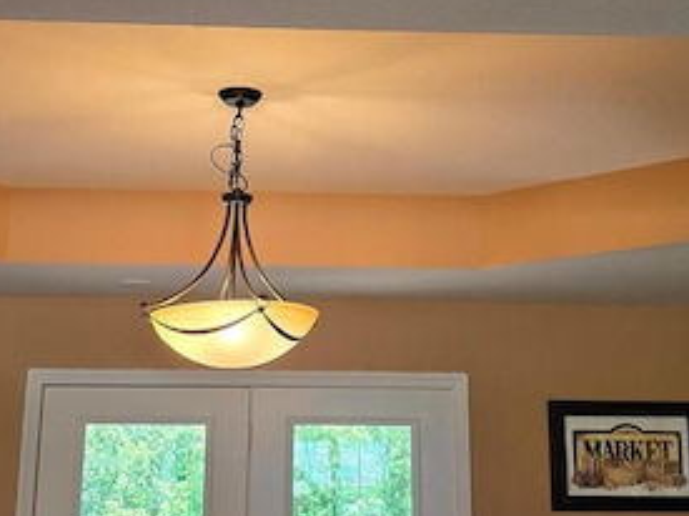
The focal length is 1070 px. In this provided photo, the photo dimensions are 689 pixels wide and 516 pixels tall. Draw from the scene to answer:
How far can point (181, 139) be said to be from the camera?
3.21m

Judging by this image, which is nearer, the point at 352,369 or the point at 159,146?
the point at 159,146

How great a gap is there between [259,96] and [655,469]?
272cm

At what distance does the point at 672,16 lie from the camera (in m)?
1.74

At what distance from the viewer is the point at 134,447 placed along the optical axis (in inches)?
176

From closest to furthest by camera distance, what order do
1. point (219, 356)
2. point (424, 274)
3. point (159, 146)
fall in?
point (219, 356) → point (159, 146) → point (424, 274)

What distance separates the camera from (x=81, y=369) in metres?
4.47

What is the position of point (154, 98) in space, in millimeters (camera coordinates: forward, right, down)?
(2835, -510, -426)

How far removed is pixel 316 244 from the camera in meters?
3.87

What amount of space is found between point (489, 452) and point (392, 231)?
119 cm

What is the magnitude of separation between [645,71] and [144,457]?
2748mm

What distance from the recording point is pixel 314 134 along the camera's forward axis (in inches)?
124

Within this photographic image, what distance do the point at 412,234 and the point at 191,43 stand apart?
1617 millimetres

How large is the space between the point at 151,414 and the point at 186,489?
34cm

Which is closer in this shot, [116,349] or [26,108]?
[26,108]

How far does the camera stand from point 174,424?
14.7 feet

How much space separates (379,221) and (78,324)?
1451 millimetres

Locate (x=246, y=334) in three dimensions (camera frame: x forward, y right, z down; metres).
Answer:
(2.71, -0.25, 0.19)

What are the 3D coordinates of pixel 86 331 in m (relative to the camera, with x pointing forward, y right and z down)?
(4.52, -1.09, 0.31)

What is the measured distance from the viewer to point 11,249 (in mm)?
3818

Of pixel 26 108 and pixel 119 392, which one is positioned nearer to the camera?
pixel 26 108

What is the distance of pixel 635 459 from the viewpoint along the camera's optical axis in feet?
15.1

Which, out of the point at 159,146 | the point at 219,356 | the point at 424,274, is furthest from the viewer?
the point at 424,274
